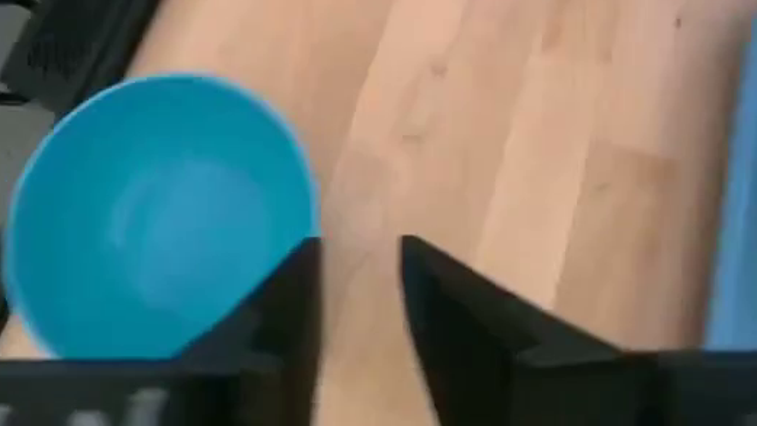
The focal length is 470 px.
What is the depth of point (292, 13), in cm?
30.2
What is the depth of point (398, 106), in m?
0.28
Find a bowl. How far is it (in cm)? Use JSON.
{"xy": [157, 215], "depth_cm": 27.0}
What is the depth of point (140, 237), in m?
0.27
